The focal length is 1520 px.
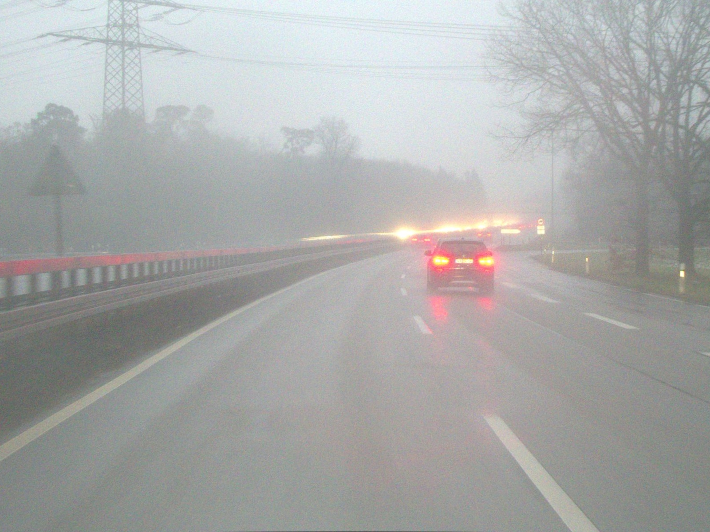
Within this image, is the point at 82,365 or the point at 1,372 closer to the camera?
the point at 1,372

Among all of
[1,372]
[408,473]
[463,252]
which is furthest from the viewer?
[463,252]

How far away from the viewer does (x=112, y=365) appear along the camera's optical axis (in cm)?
1743

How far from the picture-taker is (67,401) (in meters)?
13.8

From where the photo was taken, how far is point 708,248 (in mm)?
47552

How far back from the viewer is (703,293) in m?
47.3

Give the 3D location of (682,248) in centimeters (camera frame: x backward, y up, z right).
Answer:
(-4751, 55, 1022)

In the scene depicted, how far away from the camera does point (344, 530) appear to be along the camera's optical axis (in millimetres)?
8041

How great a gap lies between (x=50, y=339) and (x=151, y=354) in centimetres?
128

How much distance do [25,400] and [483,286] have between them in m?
29.8

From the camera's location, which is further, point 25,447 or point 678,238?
point 678,238

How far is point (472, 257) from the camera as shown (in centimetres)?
4275

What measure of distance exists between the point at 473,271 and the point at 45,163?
22.0 m

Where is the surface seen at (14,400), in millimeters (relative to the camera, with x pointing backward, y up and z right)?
(-13820, -1221, -3099)

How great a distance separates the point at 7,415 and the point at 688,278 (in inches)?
1452

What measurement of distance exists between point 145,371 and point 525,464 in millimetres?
7638

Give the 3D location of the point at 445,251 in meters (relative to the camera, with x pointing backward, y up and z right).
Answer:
(-42.90, 0.42, 2.54)

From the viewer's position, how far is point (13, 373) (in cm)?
1546

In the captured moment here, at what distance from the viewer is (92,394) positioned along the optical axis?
15157mm

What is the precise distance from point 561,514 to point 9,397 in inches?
257

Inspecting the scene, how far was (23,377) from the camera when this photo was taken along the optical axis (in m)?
15.2

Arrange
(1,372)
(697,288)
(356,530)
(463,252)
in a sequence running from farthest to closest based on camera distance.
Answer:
(697,288) → (463,252) → (1,372) → (356,530)

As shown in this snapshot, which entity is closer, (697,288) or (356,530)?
(356,530)
